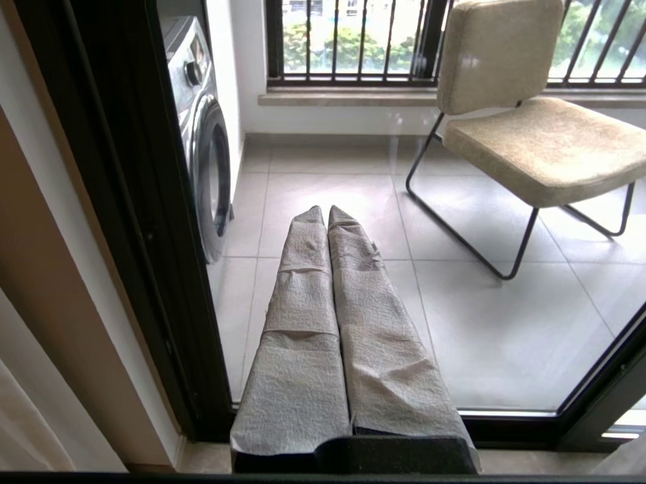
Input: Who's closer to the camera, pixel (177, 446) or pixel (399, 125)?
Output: pixel (177, 446)
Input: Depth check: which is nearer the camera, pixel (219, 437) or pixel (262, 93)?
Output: pixel (219, 437)
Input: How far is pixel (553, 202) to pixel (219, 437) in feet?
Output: ~3.9 feet
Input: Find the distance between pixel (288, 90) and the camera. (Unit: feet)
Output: ~6.9 feet
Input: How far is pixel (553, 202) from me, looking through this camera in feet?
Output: ~4.5 feet
